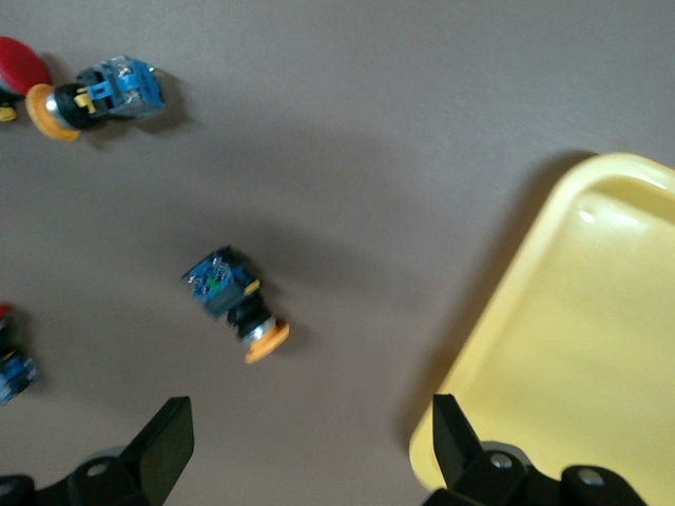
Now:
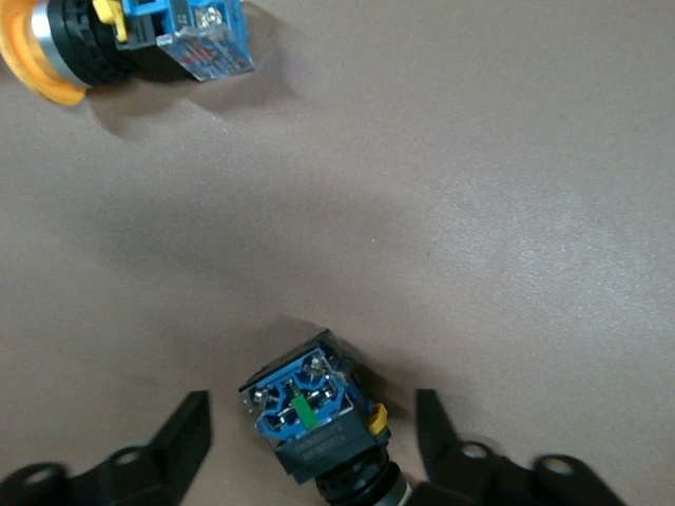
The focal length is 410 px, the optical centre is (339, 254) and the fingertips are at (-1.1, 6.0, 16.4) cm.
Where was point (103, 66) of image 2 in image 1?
[87, 121]
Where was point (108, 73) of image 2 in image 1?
[90, 123]
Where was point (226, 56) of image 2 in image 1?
[148, 108]
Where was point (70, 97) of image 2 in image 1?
[71, 136]
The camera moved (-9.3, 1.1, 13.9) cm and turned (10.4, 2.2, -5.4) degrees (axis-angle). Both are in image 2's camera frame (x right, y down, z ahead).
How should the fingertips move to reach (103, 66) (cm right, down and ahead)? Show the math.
Match in image 1: (87, 121)
Lens distortion: small
Corrected for the turn = (87, 121) rotated by (-10.4, -2.2, 5.4) degrees = (87, 174)
Disparity in y = 174 − 66 = 108 px
Pixels from centre = 174 − 254 = -80 px
Depth = (focal length × move down − pixels from centre × move ahead) / disparity = (410 × 1.1 − (-80) × 13.9) / 108 = (451 − (-1112)) / 108 = 1563 / 108 = 14.5 cm
Right of the camera = (x − centre x) × depth / focal length = (103 − 339) × 14.5 / 410 = -8.3 cm
Down from the camera = (y − centre y) × depth / focal length = (66 − 254) × 14.5 / 410 = -6.6 cm
From the fingertips = (right, down, depth) − fingertips = (-8.3, -6.6, 14.5) − (-1.1, 6.0, 16.4) = (-7.2, -12.6, -1.9) cm
Would the fingertips close on that exact spot? no
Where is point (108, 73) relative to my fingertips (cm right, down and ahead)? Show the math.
Match in image 1: (90, 123)
Lens distortion: small
Corrected for the turn = (90, 123) rotated by (-10.4, -2.2, 5.4) degrees = (90, 176)
Disparity in y = 176 − 73 = 103 px
Pixels from centre = 176 − 254 = -78 px
Depth = (focal length × move down − pixels from centre × move ahead) / disparity = (410 × 1.1 − (-78) × 13.9) / 103 = (451 − (-1084.2)) / 103 = 1535.2 / 103 = 14.9 cm
Right of the camera ≈ -8.5 cm
Down from the camera ≈ -6.7 cm
From the fingertips = (right, down, depth) − fingertips = (-8.5, -6.7, 14.9) − (-1.1, 6.0, 16.4) = (-7.4, -12.7, -1.5) cm
Would the fingertips close on that exact spot? no
